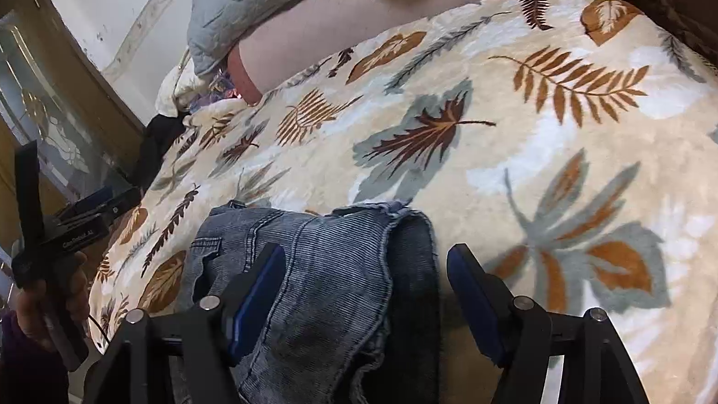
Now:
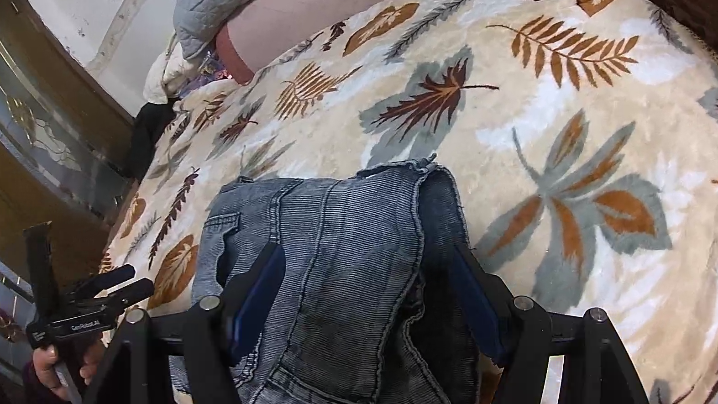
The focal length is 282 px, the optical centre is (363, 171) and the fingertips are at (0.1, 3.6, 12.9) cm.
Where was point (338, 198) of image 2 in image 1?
[309, 236]
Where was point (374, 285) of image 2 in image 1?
[336, 328]
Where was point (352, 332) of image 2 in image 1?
[309, 371]
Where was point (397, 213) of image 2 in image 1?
[366, 257]
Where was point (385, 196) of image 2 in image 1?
[355, 238]
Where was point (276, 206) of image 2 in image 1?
[253, 237]
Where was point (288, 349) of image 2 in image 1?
[248, 377]
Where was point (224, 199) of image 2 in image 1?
[211, 222]
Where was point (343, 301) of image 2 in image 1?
[304, 339]
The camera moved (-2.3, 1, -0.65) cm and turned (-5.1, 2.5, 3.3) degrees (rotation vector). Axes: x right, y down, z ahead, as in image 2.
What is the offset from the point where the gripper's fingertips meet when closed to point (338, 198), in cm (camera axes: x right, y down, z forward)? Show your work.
Match in image 1: (309, 236)
Lens distortion: small
Corrected for the turn = (309, 236) rotated by (5.1, -2.5, -3.3) degrees = (300, 214)
Parallax in x = 300 - 338 = -38 px
Pixels from centre = 300 - 363 = -63 px
Depth = (focal length * move right - pixels from centre * move ahead) / parallax = (282 * (-2.3) - (-63) * (-0.65)) / (-38) = (-648.6 - 40.95) / (-38) = -689.55 / (-38) = 18.1 cm
Right of the camera = (x - centre x) * depth / focal length = (338 - 363) * 18.1 / 282 = -1.6 cm
Down from the camera = (y - centre y) * depth / focal length = (198 - 171) * 18.1 / 282 = 1.7 cm
Offset = (right, down, depth) - fingertips = (-1.6, 1.7, 18.1) - (0.1, 3.6, 12.9) = (-1.7, -1.9, 5.2) cm
Between the fingers? no
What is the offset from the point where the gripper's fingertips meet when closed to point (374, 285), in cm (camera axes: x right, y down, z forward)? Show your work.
Match in image 1: (336, 328)
Lens distortion: large, but it mostly cancels out here
Corrected for the turn = (336, 328) rotated by (5.1, -2.5, -3.3) degrees = (333, 299)
Parallax in x = 333 - 374 = -41 px
Pixels from centre = 333 - 363 = -30 px
Depth = (focal length * move right - pixels from centre * move ahead) / parallax = (282 * (-2.3) - (-30) * (-0.65)) / (-41) = (-648.6 - 19.5) / (-41) = -668.1 / (-41) = 16.3 cm
Right of the camera ≈ 0.6 cm
Down from the camera ≈ 7.0 cm
Offset = (right, down, depth) - fingertips = (0.6, 7.0, 16.3) - (0.1, 3.6, 12.9) = (0.5, 3.4, 3.4) cm
Between the fingers? no
